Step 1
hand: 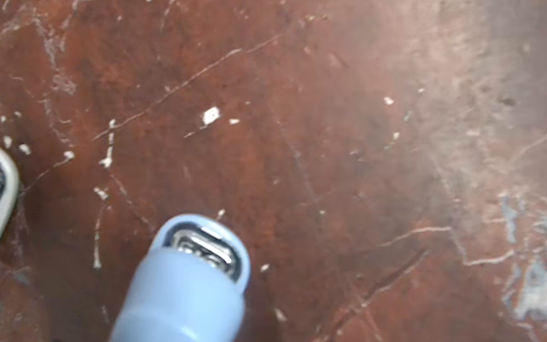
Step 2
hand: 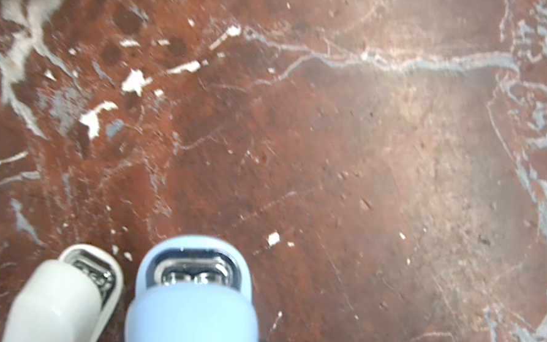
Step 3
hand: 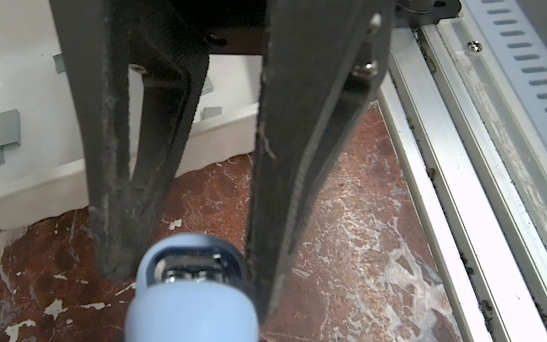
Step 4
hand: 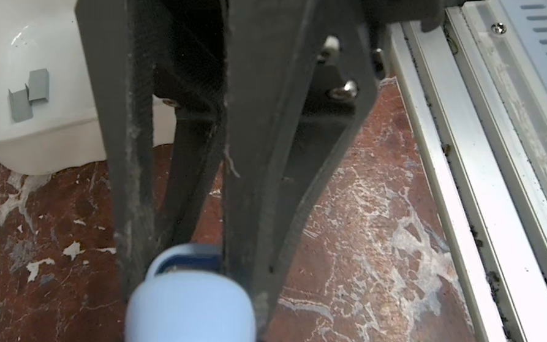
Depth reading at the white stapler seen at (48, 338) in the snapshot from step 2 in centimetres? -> Measured from the camera, the white stapler seen at (48, 338) in the snapshot from step 2 is 12.6 centimeters away.
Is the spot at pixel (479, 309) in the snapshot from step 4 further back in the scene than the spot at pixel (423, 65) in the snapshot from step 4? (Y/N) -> N
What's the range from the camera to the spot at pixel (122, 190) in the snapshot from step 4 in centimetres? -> The camera sees the spot at pixel (122, 190) in the snapshot from step 4 at a depth of 9.7 centimeters.
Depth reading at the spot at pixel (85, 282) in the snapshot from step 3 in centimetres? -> From the look of it, the spot at pixel (85, 282) in the snapshot from step 3 is 23.2 centimeters from the camera.
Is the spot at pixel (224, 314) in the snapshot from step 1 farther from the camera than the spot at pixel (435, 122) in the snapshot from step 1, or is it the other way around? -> Checking the spot at pixel (224, 314) in the snapshot from step 1 against the spot at pixel (435, 122) in the snapshot from step 1, the farther from the camera turns out to be the spot at pixel (435, 122) in the snapshot from step 1.
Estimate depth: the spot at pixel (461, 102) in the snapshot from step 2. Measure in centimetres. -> The distance between the lens and the spot at pixel (461, 102) in the snapshot from step 2 is 17.7 centimeters.
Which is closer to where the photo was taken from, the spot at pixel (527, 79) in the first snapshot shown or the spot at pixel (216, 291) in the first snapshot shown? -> Checking the spot at pixel (527, 79) in the first snapshot shown against the spot at pixel (216, 291) in the first snapshot shown, the one with less depth is the spot at pixel (216, 291) in the first snapshot shown.
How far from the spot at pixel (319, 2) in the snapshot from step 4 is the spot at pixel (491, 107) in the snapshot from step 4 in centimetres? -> A string stretched from the spot at pixel (491, 107) in the snapshot from step 4 to the spot at pixel (319, 2) in the snapshot from step 4 would measure 26.6 centimeters.
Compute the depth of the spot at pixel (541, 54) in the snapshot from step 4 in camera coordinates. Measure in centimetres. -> The depth of the spot at pixel (541, 54) in the snapshot from step 4 is 33.0 centimeters.
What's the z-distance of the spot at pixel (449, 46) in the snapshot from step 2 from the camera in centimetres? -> From the lens, the spot at pixel (449, 46) in the snapshot from step 2 is about 17.7 centimeters away.
